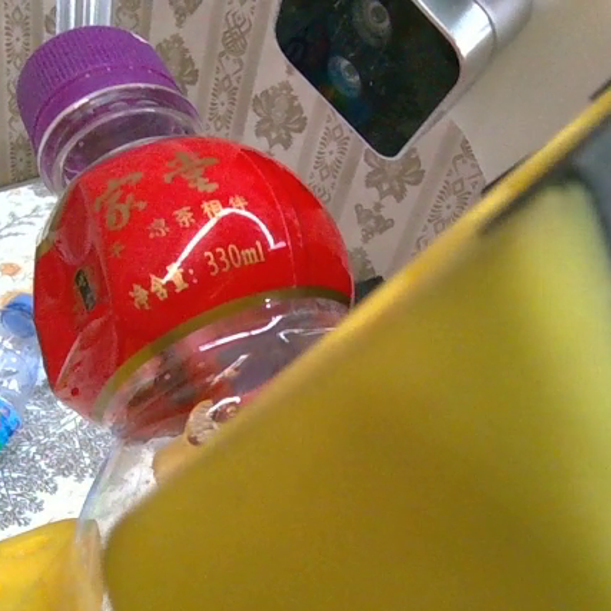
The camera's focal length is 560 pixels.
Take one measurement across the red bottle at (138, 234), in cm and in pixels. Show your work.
True size ≈ 4.5 cm
Opposite edges: (39, 334), (231, 142)
Size in the image = √((231 - 39)² + (334 - 142)²) = 272 px
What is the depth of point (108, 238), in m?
0.080
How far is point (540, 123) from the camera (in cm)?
11.3
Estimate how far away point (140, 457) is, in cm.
8.3
